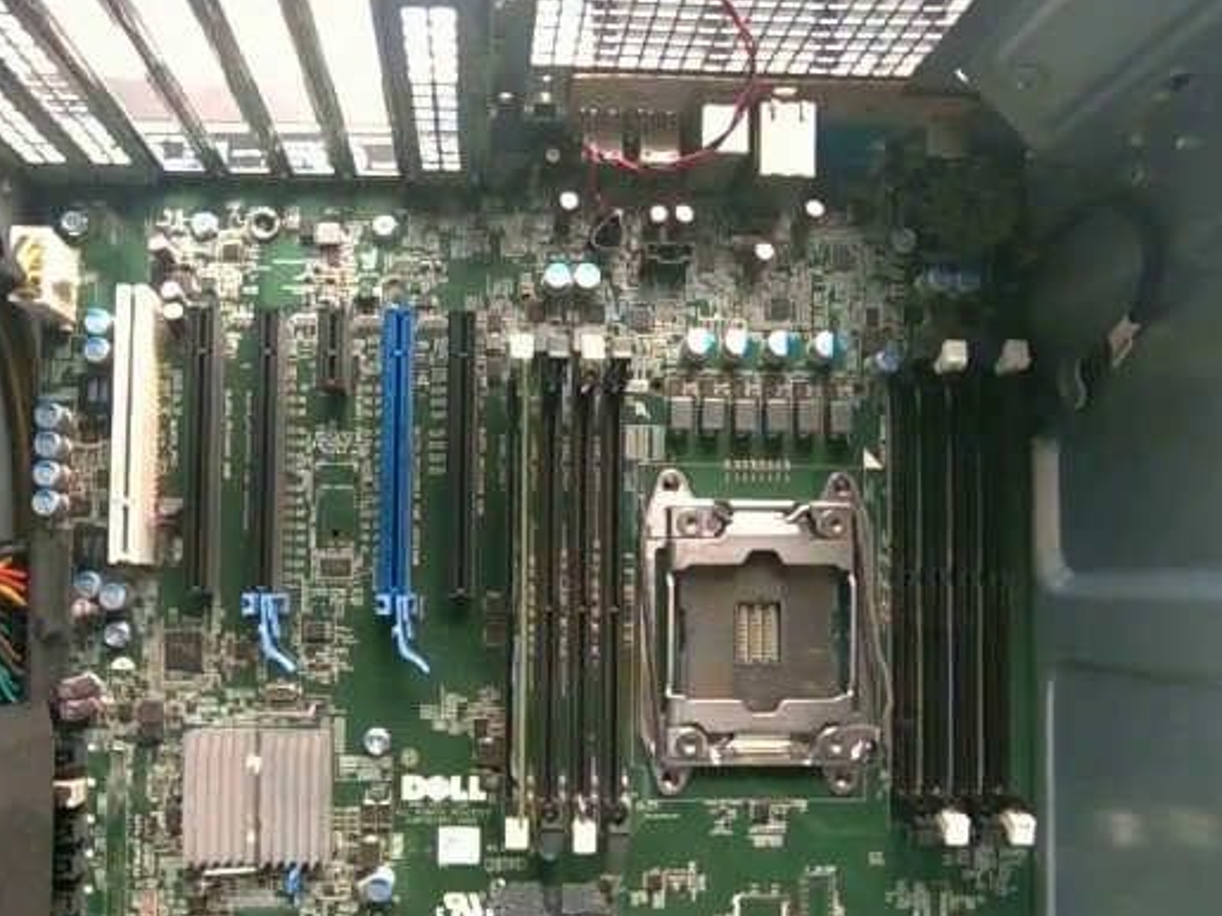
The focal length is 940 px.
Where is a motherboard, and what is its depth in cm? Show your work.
Pixel: (549, 535)
Edge pixels: (74, 614), (1023, 593)
Size in the image = √((1023 - 74)² + (614 - 593)²) = 949 px
Actual size ≈ 30.6 cm
Depth = focal length · actual size / size in the image = 940 · 30.6 / 949 = 30.3 cm
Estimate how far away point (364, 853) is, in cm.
29.7
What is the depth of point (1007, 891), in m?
0.305
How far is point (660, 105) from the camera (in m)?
0.289
